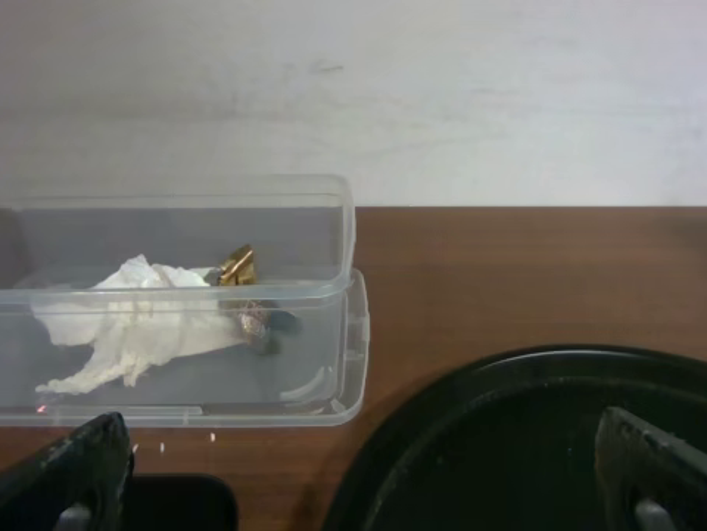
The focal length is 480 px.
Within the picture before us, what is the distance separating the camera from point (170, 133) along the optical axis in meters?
0.591

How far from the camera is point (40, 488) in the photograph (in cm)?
7.0

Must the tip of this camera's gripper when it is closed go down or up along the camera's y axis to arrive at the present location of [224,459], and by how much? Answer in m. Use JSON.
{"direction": "down", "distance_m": 0.084}

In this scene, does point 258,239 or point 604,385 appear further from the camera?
point 258,239

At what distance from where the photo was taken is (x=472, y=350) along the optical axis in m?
0.376

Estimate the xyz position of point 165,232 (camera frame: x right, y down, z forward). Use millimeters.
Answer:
(-175, -31, 449)

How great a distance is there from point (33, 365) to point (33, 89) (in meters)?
0.405

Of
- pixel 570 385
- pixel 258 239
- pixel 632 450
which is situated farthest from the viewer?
pixel 258 239

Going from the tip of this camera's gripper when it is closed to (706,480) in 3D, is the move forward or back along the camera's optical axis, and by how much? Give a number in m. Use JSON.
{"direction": "back", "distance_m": 0.030}

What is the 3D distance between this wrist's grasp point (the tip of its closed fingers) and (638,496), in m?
0.050

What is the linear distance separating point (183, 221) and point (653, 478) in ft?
1.400

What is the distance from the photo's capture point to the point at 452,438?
0.293 metres

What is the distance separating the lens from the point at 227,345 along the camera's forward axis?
12.92 inches

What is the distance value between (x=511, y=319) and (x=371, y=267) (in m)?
0.149

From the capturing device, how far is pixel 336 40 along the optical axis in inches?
21.00

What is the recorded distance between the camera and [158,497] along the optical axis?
255 mm

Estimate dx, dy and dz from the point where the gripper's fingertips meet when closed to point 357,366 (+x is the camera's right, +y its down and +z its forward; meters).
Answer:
(0.002, 0.041, 0.259)

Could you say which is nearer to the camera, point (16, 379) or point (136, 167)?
point (16, 379)

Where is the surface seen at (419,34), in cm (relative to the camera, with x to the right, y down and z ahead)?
(7.3, -25.6, 52.7)

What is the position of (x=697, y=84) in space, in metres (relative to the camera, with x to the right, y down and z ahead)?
(0.398, -0.209, 0.539)

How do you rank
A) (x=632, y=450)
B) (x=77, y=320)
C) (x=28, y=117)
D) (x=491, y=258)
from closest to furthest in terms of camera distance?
(x=632, y=450) → (x=77, y=320) → (x=491, y=258) → (x=28, y=117)

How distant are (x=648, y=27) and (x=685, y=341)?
353mm

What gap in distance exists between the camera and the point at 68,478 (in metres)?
0.076

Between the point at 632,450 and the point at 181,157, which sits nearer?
the point at 632,450

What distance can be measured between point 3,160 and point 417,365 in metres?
0.594

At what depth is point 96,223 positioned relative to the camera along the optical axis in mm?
445

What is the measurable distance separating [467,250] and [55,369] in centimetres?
39.2
